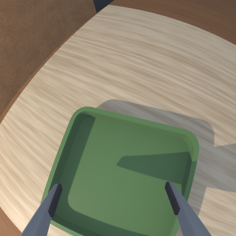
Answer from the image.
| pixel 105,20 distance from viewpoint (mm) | 237 |
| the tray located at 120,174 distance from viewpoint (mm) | 139 |
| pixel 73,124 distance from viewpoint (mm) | 148 |
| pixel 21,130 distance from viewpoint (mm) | 175 |
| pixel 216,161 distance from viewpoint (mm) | 132 |
